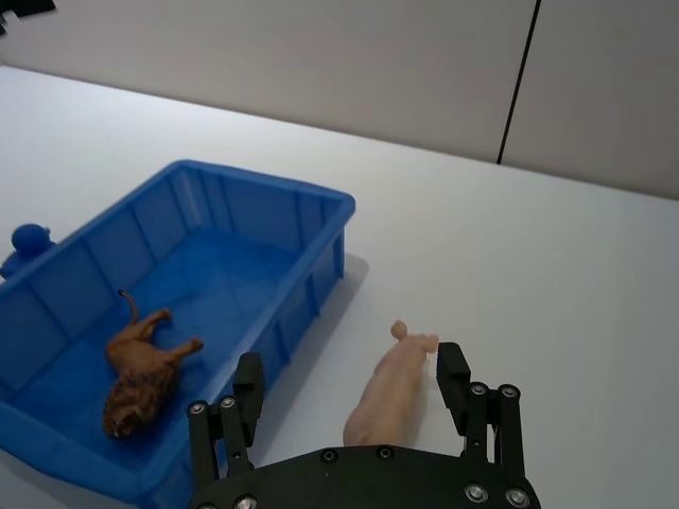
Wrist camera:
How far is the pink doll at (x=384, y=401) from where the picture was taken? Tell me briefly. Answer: Around 22.1 centimeters.
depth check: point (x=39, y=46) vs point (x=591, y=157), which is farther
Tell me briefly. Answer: The farther one is point (x=39, y=46).
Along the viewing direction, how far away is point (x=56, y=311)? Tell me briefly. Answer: I'd estimate 29.6 centimeters.
